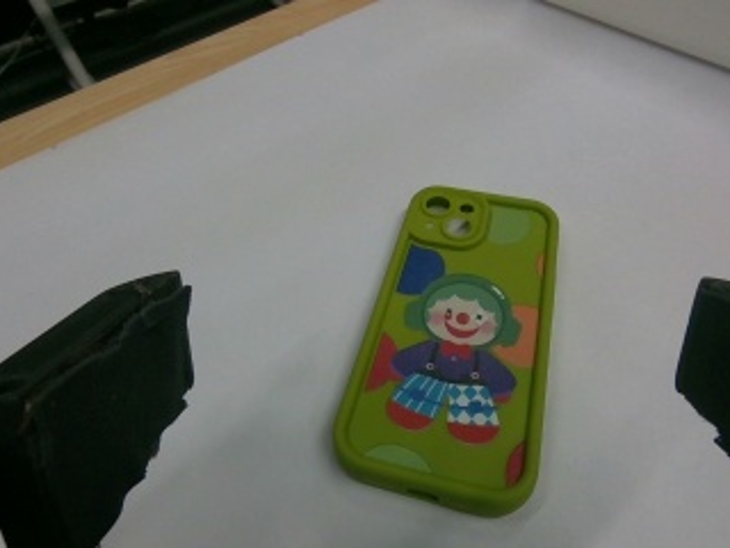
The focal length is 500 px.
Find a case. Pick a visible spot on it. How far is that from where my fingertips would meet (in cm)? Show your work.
Where the fingertips would meet: at (430, 307), depth ~ 11.4 cm
Case: at (452, 343), depth ~ 20.5 cm
Ahead = object depth - fingertip depth = 20.5 - 11.4 = 9.1 cm
Right of the fingertips ~ 1.7 cm
Down from the fingertips ~ 2.1 cm
Distance = sqrt(ahead**2 + right**2 + down**2) = sqrt(9.1**2 + 1.7**2 + 2.1**2) = 9.5 cm
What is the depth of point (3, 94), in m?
1.548
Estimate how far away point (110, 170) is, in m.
0.303
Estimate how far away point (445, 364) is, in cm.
19.9
